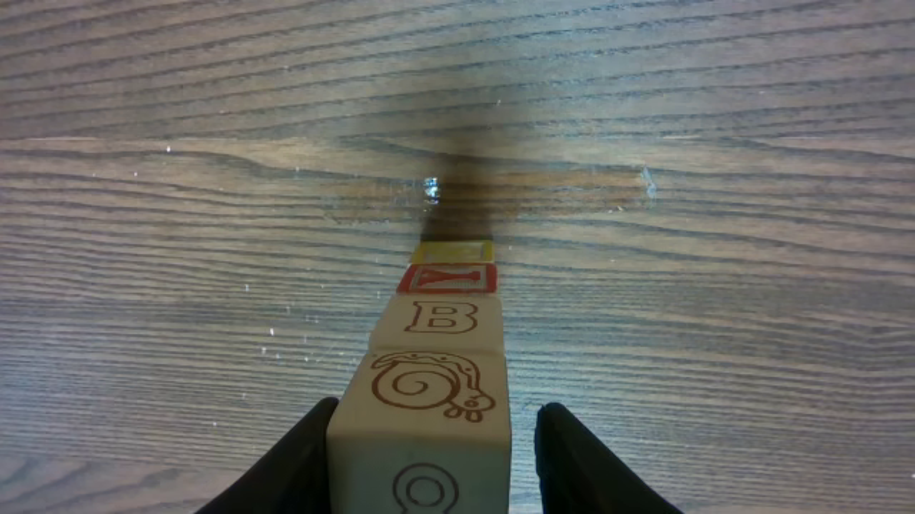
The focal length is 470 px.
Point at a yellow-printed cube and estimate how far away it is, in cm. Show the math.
Location: (436, 252)
Endpoints: (413, 253), (492, 250)
Span in pixels = sqrt((492 - 413)^2 + (253 - 250)^2) = 79 px
Actual span ≈ 3.0 cm
Depth = focal length * actual span / span in pixels = 470 * 3.0 / 79 = 17.8 cm
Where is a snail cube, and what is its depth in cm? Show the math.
Location: (421, 429)
Endpoints: (328, 429), (509, 429)
Span in pixels = 509 - 328 = 181 px
Actual span ≈ 3.0 cm
Depth = focal length * actual span / span in pixels = 470 * 3.0 / 181 = 7.8 cm
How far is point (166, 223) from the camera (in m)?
0.199
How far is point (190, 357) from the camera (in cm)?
21.7
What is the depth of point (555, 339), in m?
0.197
